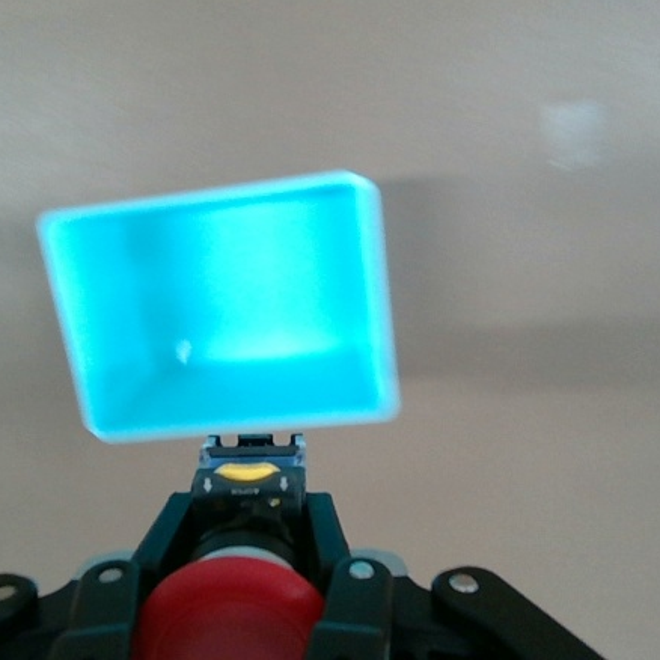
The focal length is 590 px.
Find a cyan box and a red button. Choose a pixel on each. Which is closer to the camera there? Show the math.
Cyan box: pixel (216, 305), depth ≈ 32.4 cm
Red button: pixel (223, 615), depth ≈ 10.4 cm
Compare the depths: 10.4 < 32.4
Closer: red button
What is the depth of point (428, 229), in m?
0.307
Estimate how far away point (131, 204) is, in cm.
31.3
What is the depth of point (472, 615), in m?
0.101
